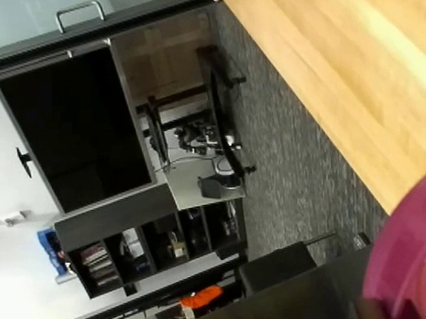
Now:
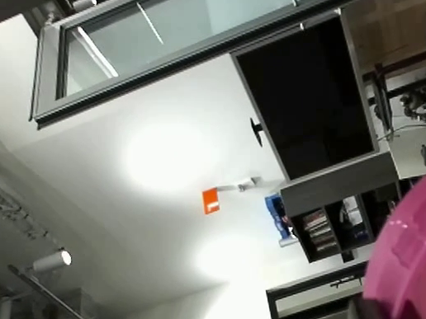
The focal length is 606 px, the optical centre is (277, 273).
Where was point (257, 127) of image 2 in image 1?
[24, 157]
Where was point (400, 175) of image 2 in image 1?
[179, 206]
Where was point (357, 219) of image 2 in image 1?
[138, 251]
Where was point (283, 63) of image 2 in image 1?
[51, 90]
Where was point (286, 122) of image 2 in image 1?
[57, 152]
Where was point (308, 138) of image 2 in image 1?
[81, 169]
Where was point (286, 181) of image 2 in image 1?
[61, 214]
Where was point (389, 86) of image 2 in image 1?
[163, 118]
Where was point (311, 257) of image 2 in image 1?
[92, 293]
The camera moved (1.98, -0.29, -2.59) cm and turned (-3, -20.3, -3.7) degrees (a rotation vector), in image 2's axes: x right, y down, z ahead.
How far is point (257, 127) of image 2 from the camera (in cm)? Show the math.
In image 1: (24, 157)
Lens distortion: small
With the camera's turn undone = (24, 157) rotated by (3, 20.3, 3.7) degrees = (259, 125)
Parallax in x = 259 - 257 = 2 px, too small to triangulate
Estimated depth ≈ 453.4 cm
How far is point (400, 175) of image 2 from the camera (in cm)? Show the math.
In image 1: (179, 206)
Lens distortion: small
With the camera's turn undone = (179, 206) rotated by (3, 20.3, 3.7) degrees = (402, 174)
Parallax in x = 402 - 400 = 2 px, too small to triangulate
Estimated depth ≈ 499.6 cm
